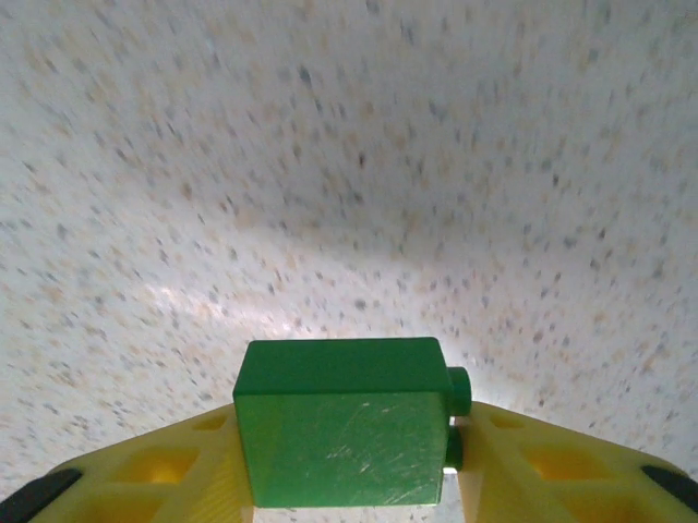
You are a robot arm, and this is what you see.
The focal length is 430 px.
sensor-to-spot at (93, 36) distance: 12 centimeters.
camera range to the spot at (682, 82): 12 centimeters.
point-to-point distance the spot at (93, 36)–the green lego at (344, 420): 13 centimeters.
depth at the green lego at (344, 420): 8 centimeters.
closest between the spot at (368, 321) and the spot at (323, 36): The spot at (323, 36).
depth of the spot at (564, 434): 7 centimeters.
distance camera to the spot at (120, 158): 13 centimeters.
